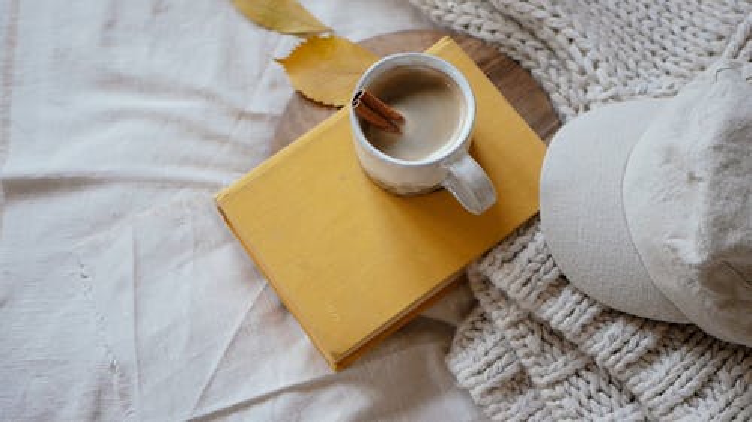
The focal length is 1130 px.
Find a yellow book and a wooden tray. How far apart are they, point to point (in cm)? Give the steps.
Yellow book: pixel (373, 227), depth ≈ 81.4 cm
Wooden tray: pixel (418, 42), depth ≈ 86.4 cm
Offset across the image ≈ 14.5 cm
Depth offset = 86.4 - 81.4 = 5.0 cm
Total distance = √(offset across the image² + depth offset²) = √(14.5² + 5.0²) = 15.3 cm
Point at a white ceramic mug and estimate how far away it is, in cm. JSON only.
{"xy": [435, 165], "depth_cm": 75.2}
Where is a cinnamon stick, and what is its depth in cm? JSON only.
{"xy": [376, 111], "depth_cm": 75.7}
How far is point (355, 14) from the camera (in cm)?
92.9
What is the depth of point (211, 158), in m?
0.90
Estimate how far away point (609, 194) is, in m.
0.79
